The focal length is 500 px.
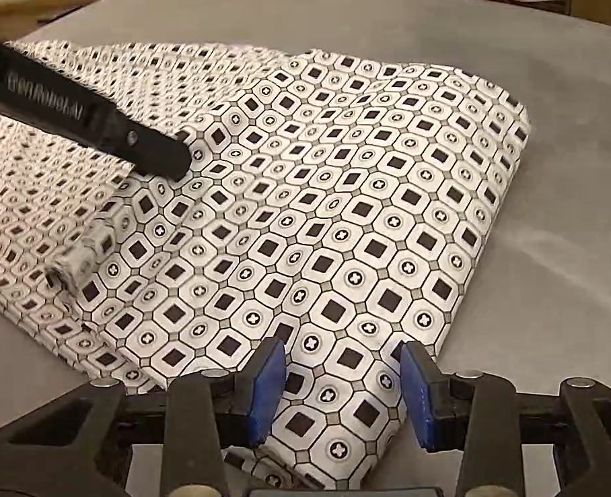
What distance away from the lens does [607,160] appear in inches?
12.50

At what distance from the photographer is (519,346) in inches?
8.66

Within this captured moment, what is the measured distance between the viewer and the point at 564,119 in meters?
0.361

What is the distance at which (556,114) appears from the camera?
36.6 cm

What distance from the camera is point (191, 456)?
0.231ft

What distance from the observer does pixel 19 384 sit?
22.5 centimetres

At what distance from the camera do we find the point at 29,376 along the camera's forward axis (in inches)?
8.77
